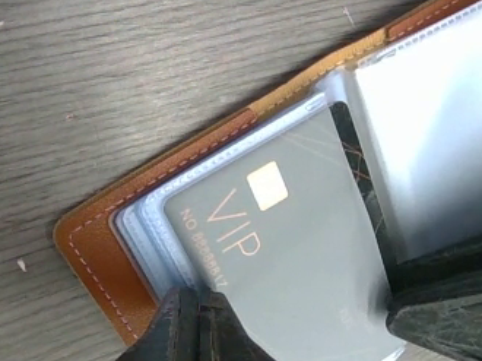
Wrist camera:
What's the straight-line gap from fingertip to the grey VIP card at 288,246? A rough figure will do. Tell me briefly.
About 3 centimeters straight-line.

